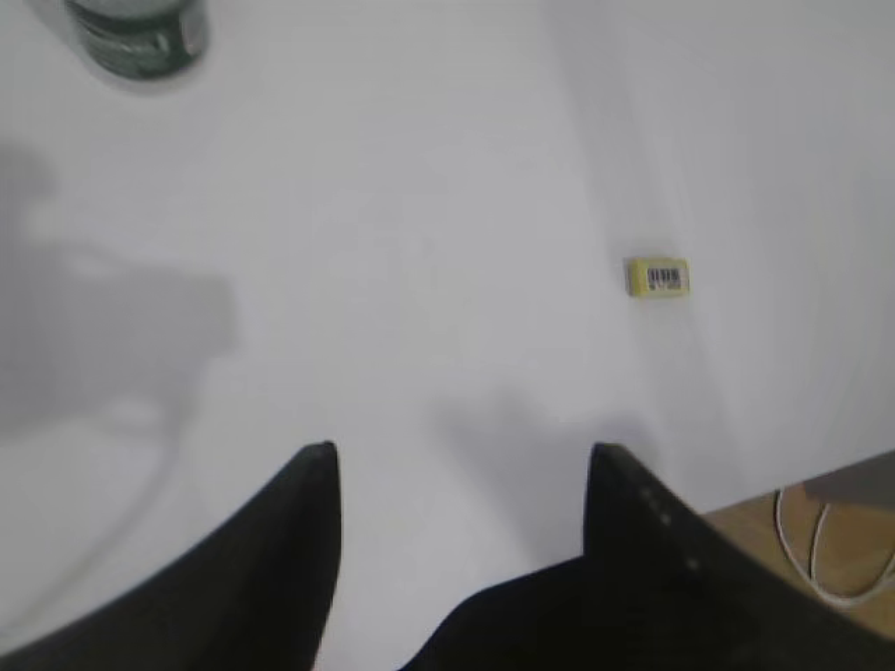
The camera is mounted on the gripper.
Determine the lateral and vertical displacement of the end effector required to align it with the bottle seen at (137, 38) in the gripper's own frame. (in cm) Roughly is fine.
13 cm to the left and 7 cm up
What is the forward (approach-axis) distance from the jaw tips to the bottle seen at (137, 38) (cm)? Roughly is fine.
roughly 21 cm
